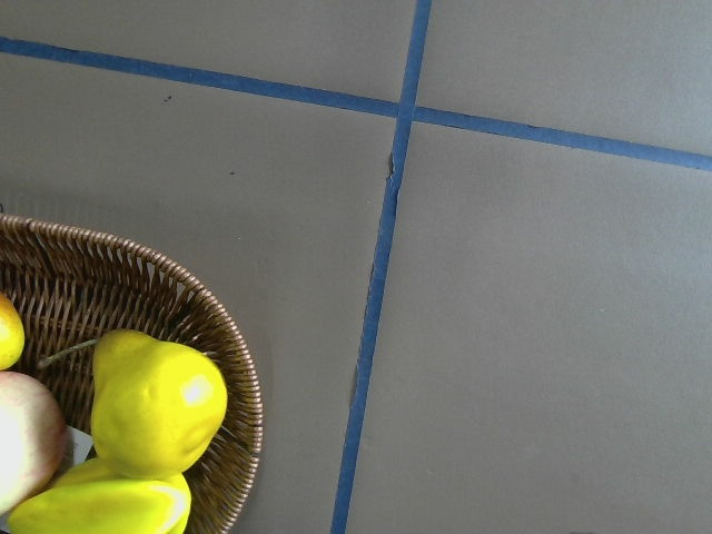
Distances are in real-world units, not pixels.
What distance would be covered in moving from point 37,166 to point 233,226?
0.445ft

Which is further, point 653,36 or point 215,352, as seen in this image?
point 653,36

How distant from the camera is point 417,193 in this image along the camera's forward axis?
35.2 cm

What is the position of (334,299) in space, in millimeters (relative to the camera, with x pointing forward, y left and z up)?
(353, 16, -24)

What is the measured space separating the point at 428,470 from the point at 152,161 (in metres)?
0.28

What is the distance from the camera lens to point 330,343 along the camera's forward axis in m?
0.35

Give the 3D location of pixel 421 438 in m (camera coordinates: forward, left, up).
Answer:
(0.359, -0.044, -0.121)

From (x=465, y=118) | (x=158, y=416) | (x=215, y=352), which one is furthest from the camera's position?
(x=465, y=118)

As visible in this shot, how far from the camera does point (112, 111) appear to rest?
0.34m

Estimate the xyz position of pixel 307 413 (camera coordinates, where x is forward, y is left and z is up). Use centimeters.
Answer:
(35.5, 3.4, -10.2)

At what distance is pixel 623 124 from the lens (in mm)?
355

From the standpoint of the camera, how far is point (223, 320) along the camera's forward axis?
308mm

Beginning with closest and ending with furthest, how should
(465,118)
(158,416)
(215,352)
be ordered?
(158,416) < (215,352) < (465,118)

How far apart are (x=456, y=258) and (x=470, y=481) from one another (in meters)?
0.16

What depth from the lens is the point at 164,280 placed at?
0.32 meters

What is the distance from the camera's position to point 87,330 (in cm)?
33.9

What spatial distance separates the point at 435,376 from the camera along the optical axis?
1.174ft

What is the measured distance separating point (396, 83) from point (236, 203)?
5.33 inches

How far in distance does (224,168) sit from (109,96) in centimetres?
9.0

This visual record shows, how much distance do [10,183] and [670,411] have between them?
1.578ft

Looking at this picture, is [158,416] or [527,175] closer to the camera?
[158,416]

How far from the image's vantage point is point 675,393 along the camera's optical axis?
36.3cm
